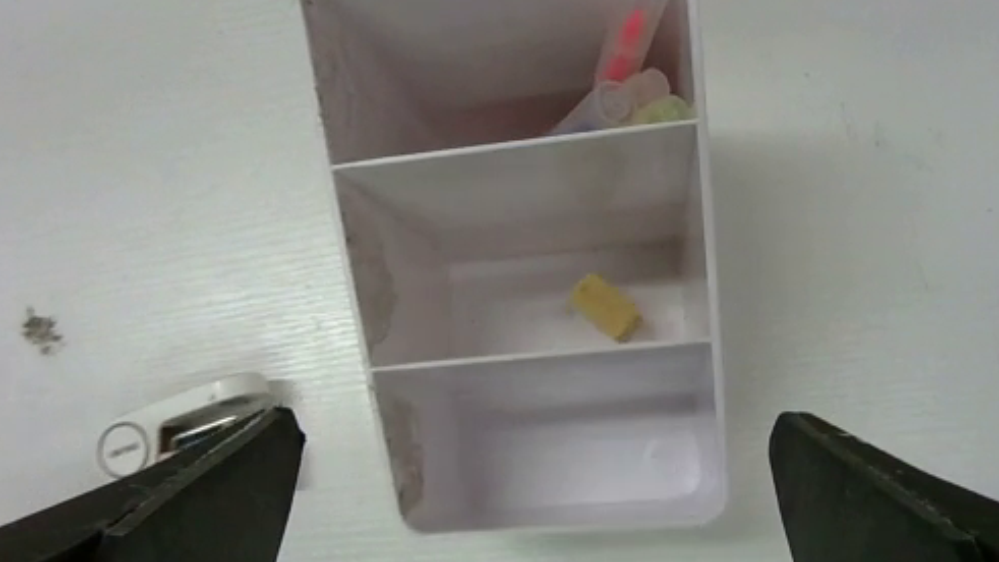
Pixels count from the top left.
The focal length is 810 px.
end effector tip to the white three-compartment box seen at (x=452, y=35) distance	0.130m
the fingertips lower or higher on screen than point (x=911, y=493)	higher
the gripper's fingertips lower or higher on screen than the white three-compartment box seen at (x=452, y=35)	lower
